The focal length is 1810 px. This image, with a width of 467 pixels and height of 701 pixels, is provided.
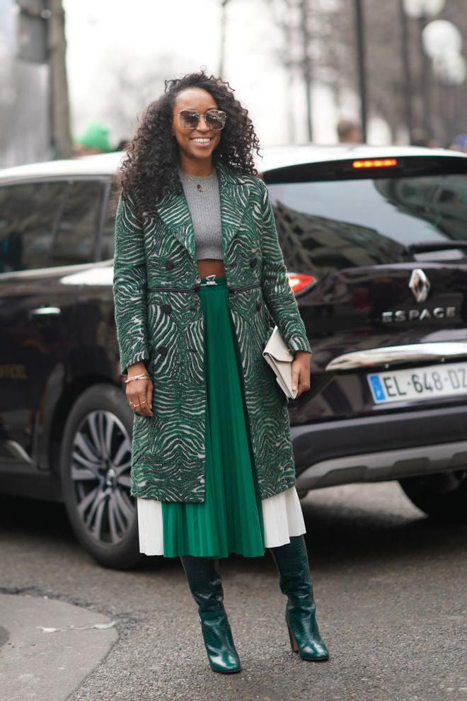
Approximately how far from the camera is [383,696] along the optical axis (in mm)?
5241

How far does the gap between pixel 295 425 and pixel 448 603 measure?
95cm

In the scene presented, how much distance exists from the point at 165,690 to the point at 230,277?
1.28 meters

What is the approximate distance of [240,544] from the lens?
18.3 ft

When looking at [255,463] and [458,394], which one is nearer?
[255,463]

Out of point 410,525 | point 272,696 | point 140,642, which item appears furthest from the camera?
point 410,525

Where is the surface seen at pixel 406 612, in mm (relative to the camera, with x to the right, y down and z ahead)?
(624, 945, 6532)

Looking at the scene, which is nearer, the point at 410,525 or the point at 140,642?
the point at 140,642

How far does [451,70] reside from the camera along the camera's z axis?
57.4 metres

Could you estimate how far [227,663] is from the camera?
18.6 feet

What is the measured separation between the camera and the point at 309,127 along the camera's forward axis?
45341mm

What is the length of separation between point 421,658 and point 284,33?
163 ft

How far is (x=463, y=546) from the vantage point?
7997mm

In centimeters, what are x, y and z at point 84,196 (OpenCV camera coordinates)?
(-69, -72, 842)

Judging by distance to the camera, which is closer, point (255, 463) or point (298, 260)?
point (255, 463)

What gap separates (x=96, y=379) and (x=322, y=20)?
2117 inches

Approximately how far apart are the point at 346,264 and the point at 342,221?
0.79ft

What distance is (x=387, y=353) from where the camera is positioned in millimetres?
7293

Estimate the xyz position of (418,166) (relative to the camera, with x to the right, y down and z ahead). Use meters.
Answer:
(0.80, -0.80, 7.83)

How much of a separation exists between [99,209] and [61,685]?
3078 millimetres

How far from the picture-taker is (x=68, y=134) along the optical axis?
59.9ft

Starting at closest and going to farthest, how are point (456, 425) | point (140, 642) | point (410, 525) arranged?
point (140, 642), point (456, 425), point (410, 525)

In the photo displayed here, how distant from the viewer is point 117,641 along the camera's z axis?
20.8ft
